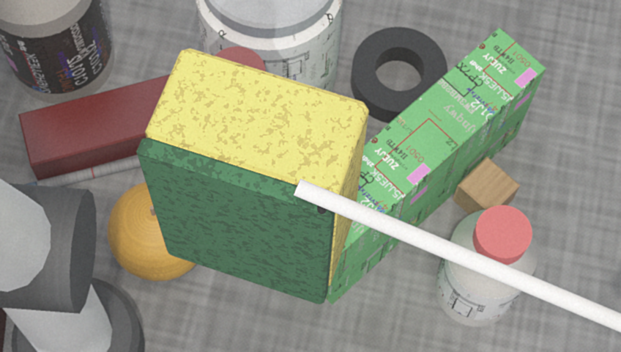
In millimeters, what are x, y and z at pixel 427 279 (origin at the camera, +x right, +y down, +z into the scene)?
(72, 64, 716)

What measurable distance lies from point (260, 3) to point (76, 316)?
198 mm

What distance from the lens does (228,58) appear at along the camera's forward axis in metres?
0.605

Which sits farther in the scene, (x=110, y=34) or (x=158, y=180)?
(x=110, y=34)

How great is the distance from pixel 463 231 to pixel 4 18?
28.7 cm

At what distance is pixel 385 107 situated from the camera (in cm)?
74.0

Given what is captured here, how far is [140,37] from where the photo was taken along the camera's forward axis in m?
0.777

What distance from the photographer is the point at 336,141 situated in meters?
0.352

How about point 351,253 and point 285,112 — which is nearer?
point 285,112

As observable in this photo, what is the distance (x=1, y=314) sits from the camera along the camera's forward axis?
0.687m

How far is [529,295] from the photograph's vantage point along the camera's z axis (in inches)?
28.09

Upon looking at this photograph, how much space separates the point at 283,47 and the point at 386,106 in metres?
0.111

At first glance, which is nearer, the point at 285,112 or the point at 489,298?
the point at 285,112

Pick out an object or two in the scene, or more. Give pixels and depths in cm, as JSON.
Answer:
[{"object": "cube", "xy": [485, 188], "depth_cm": 71.1}, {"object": "bottle", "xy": [496, 243], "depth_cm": 61.8}]

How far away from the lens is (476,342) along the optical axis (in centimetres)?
70.1

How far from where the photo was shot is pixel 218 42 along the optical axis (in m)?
0.667

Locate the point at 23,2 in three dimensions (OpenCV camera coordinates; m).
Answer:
(-0.162, -0.098, 0.655)

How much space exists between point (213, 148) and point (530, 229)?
31.0 centimetres
